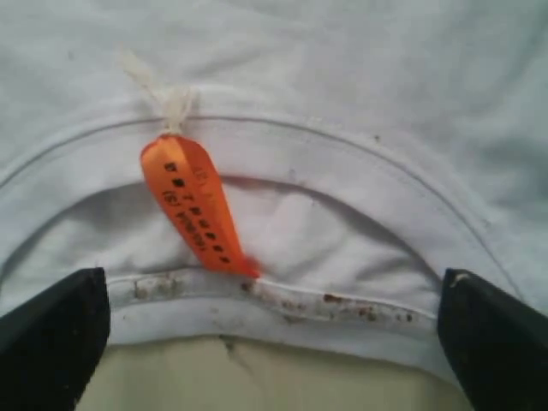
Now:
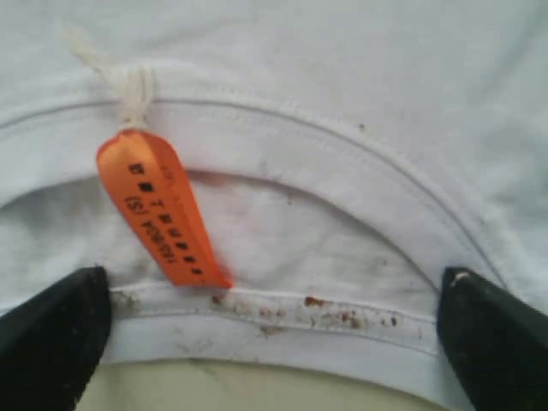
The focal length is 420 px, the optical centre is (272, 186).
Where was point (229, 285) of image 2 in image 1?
[257, 276]
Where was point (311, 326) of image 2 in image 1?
[330, 319]
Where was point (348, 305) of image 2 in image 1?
[366, 302]
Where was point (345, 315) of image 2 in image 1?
[362, 310]
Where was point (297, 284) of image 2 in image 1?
[318, 281]
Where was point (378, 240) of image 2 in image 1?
[393, 240]
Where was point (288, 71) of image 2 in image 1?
[313, 91]
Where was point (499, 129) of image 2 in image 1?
[503, 142]
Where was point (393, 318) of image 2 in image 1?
[408, 314]
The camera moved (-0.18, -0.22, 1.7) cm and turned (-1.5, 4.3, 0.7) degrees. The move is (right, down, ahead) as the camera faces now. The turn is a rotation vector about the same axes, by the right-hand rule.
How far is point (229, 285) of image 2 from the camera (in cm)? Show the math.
In image 1: (257, 276)
Lens distortion: small
With the camera's turn undone = (257, 276) rotated by (1.5, -4.3, -0.7) degrees = (226, 265)
Parallax in y = 265 - 285 = -20 px
Pixels from centre = 265 - 186 = 79 px
Depth = (focal length * move down - pixels from centre * move ahead) / parallax = (420 * (-0.22) - 79 * 1.7) / (-20) = (-92.4 - 134.3) / (-20) = -226.7 / (-20) = 11.3 cm
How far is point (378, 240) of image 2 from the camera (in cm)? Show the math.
In image 1: (393, 240)
Lens distortion: small
With the camera's turn undone = (393, 240) rotated by (1.5, -4.3, -0.7) degrees = (360, 227)
Parallax in x = 360 - 378 = -18 px
Pixels from centre = 360 - 272 = 88 px
Depth = (focal length * move right - pixels from centre * move ahead) / parallax = (420 * (-0.18) - 88 * 1.7) / (-18) = (-75.6 - 149.6) / (-18) = -225.2 / (-18) = 12.5 cm
